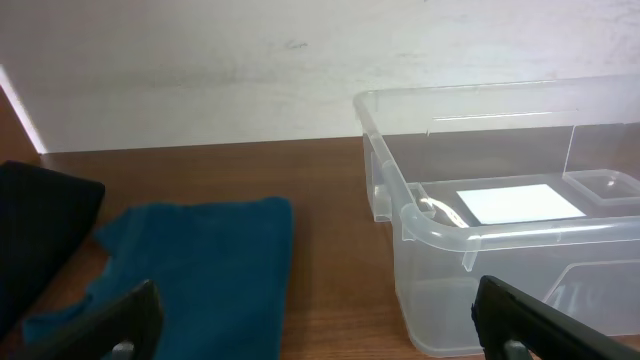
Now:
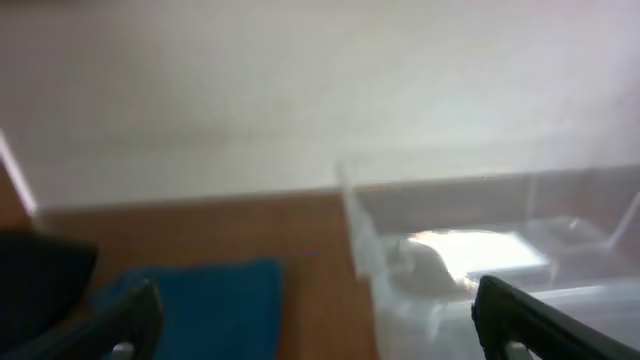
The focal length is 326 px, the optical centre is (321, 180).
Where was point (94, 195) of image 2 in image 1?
[102, 139]
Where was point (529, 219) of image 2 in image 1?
[565, 171]
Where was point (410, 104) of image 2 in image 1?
[438, 44]
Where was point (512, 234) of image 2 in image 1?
[544, 186]
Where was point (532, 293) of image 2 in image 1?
[567, 244]
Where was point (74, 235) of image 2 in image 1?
[82, 177]
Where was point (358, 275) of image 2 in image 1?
[376, 219]
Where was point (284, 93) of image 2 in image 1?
[299, 28]
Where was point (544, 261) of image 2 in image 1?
[581, 213]
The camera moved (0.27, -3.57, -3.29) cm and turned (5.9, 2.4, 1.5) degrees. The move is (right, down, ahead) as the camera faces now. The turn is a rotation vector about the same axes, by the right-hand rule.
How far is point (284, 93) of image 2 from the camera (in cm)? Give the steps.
Same point in image 1: (299, 28)
Lens distortion: small
Corrected for the turn = (299, 28) rotated by (-5.9, -2.4, -1.5) degrees = (283, 67)
Parallax in y = 67 - 93 = -26 px
Pixels from centre = 67 - 180 = -113 px
Depth = (focal length * move down - pixels from centre * move ahead) / parallax = (326 * (-3.57) - (-113) * (-3.29)) / (-26) = (-1163.82 - 371.77) / (-26) = -1535.59 / (-26) = 59.1 cm
